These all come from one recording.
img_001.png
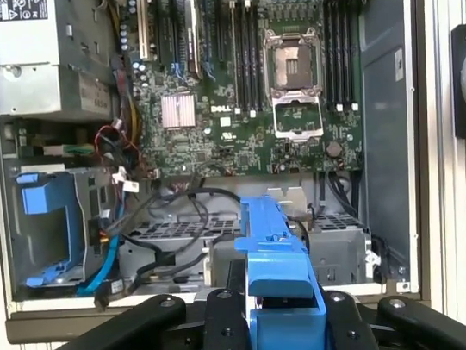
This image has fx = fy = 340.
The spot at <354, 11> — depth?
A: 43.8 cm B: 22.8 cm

A

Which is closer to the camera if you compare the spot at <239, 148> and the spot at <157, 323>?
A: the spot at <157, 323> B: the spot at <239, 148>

A

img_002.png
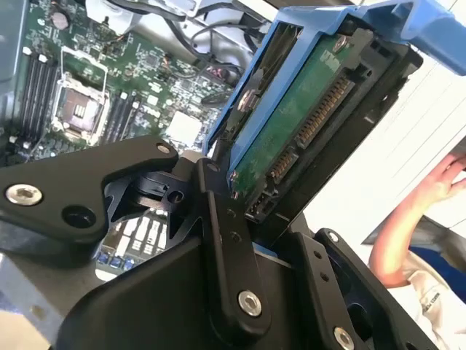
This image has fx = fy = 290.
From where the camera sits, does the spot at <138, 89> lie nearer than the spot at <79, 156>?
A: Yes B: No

B

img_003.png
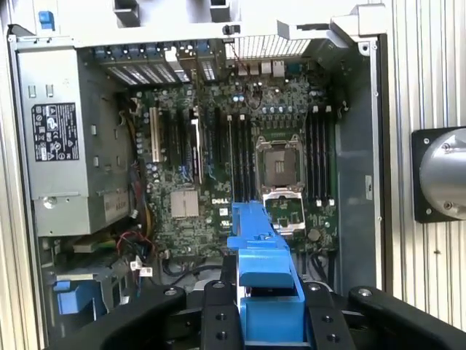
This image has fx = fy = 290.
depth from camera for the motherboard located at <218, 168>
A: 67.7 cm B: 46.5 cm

B

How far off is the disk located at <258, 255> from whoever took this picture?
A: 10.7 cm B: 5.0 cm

A

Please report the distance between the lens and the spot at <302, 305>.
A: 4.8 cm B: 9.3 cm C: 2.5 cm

B

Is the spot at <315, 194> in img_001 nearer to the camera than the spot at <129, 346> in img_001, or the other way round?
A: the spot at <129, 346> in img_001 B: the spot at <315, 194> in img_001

A

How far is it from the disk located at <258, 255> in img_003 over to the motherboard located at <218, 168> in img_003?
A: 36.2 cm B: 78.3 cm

A

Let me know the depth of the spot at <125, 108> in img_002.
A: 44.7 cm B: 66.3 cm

A

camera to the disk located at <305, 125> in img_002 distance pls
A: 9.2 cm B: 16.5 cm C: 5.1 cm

A

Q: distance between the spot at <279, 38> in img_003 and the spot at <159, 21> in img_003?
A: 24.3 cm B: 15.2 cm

A

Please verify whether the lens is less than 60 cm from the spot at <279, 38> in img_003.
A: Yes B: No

A

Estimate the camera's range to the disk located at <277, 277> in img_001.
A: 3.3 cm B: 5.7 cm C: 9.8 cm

C

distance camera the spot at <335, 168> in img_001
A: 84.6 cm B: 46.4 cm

B

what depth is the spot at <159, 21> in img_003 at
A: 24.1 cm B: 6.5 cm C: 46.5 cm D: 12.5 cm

C

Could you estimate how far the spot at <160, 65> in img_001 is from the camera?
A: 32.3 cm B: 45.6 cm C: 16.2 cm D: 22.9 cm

B

